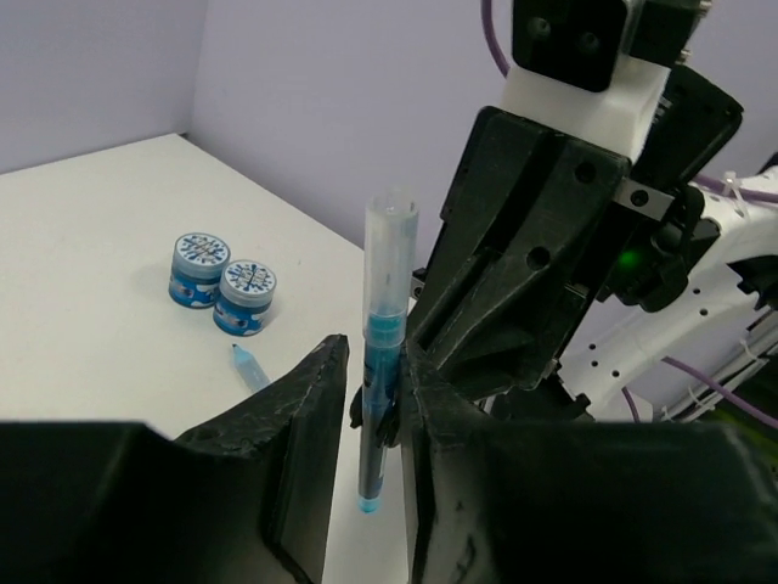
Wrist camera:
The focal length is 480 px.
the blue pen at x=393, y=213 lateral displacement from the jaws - right: 0.7 cm
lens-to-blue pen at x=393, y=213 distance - 10.3 cm
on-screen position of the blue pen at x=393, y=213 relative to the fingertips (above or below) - above
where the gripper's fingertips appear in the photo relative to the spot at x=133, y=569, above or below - above
